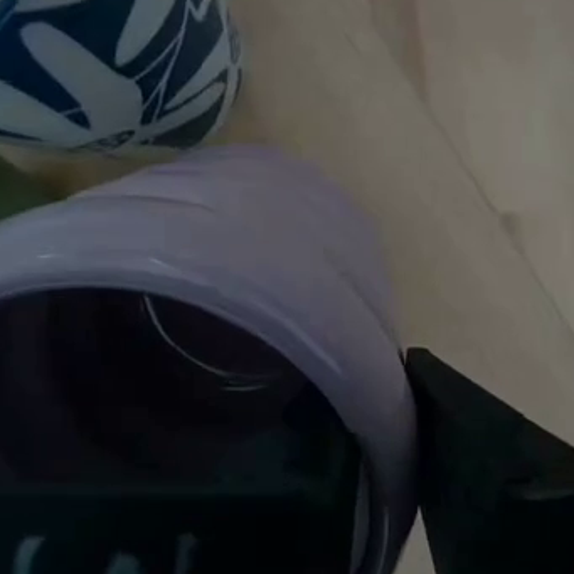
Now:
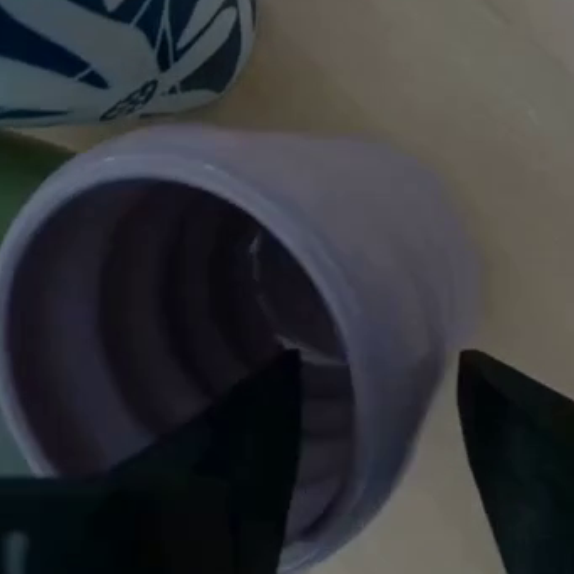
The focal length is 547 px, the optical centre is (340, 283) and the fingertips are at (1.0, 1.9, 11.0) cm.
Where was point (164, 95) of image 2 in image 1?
[135, 144]
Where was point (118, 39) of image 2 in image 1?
[115, 90]
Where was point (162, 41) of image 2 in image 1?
[153, 100]
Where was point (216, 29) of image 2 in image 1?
[202, 99]
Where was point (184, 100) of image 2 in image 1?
[152, 151]
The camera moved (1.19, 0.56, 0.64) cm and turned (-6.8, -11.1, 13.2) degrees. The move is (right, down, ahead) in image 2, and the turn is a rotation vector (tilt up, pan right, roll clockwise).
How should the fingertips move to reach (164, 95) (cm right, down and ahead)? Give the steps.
In image 1: (135, 144)
Lens distortion: small
With the camera's turn undone = (135, 144) rotated by (6.8, 11.1, -13.2) degrees = (211, 121)
Shift in x = 211 − 164 = 47 px
Pixels from centre = 211 − 340 = -129 px
Depth = (focal length × move right − pixels from centre × move ahead) / shift = (547 × 1.19 − (-129) × 0.64) / 47 = (650.93 − (-82.56)) / 47 = 733.49 / 47 = 15.6 cm
Right of the camera = (x − centre x) × depth / focal length = (164 − 340) × 15.6 / 547 = -5.0 cm
Down from the camera = (y − centre y) × depth / focal length = (95 − 283) × 15.6 / 547 = -5.4 cm
Offset = (right, down, depth) − fingertips = (-5.0, -5.4, 15.6) − (1.0, 1.9, 11.0) = (-6.0, -7.3, 4.6) cm
Between the fingers? no
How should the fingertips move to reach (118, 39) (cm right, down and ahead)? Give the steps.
In image 1: (115, 90)
Lens distortion: small
With the camera's turn undone = (115, 90) rotated by (6.8, 11.1, -13.2) degrees = (180, 74)
Shift in x = 180 − 118 = 62 px
Pixels from centre = 180 − 340 = -160 px
Depth = (focal length × move right − pixels from centre × move ahead) / shift = (547 × 1.19 − (-160) × 0.64) / 62 = (650.93 − (-102.4)) / 62 = 753.33 / 62 = 12.2 cm
Right of the camera = (x − centre x) × depth / focal length = (118 − 340) × 12.2 / 547 = -5.0 cm
Down from the camera = (y − centre y) × depth / focal length = (39 − 283) × 12.2 / 547 = -5.4 cm
Offset = (right, down, depth) − fingertips = (-5.0, -5.4, 12.2) − (1.0, 1.9, 11.0) = (-6.0, -7.3, 1.2) cm
Between the fingers? no
